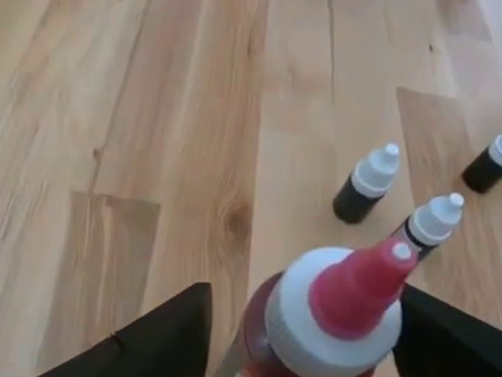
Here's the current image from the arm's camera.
Let me know the depth of the upright red bottle at (315, 334). Answer in a sentence. -> It's 8.2 centimeters away.
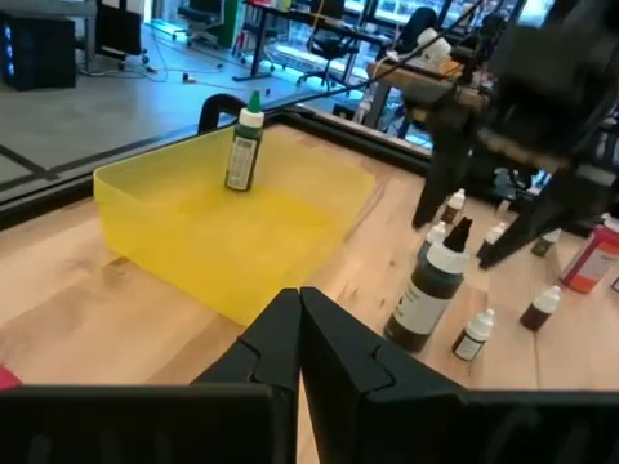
Let me know the depth of the green bottle at (245, 145). Answer in a sentence. -> It's 48.6 centimeters away.
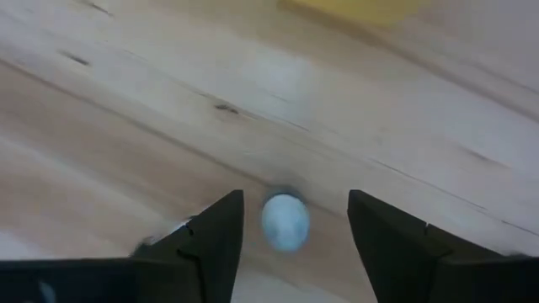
Let me know the depth of the pale bottle cap at (284, 220). Answer in a sentence. -> It's 10.9 centimeters away.
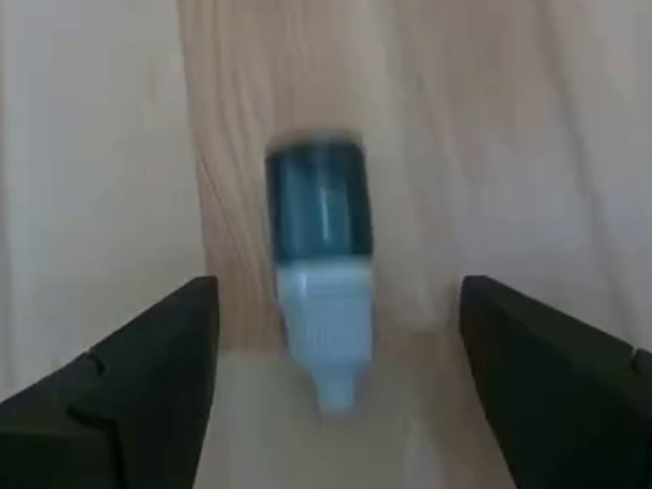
Let me know the depth of the small dark food coloring bottle at (319, 212). Answer in a sentence. -> It's 10.4 centimeters away.
